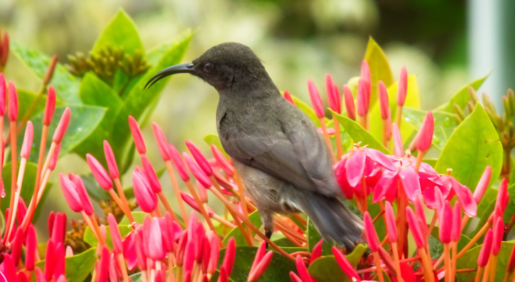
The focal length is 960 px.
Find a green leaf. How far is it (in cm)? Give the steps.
Location: (472, 150)
Edge pixels: (460, 182), (486, 113)
Size in the image = sqrt((486 - 460)**2 + (182 - 113)**2) = 74 px
True size ~ 2.8 cm
Depth = focal length * true size / size in the image = 960 * 2.8 / 74 = 36.3 cm
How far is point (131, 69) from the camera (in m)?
0.45
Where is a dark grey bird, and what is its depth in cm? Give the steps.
Location: (272, 142)
Edge pixels: (207, 51), (351, 247)
Size in the image = sqrt((351 - 207)**2 + (247 - 51)**2) = 243 px
True size ~ 11.0 cm
Depth = focal length * true size / size in the image = 960 * 11.0 / 243 = 43.5 cm
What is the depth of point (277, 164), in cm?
41.9
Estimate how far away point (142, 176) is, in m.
0.34
